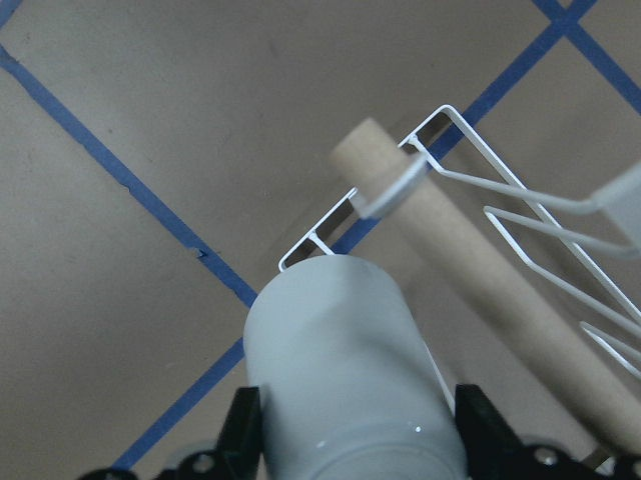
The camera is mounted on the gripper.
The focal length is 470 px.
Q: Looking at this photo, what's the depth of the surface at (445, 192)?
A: 26.8 cm.
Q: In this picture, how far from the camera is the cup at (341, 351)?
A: 14.3 cm.
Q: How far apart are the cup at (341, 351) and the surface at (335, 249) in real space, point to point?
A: 13.5 cm.
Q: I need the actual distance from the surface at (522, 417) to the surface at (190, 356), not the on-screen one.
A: 20.4 cm.
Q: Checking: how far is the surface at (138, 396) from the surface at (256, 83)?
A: 20.4 cm.
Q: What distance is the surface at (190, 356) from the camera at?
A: 28.5 cm.
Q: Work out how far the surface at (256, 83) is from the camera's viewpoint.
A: 26.9 cm.
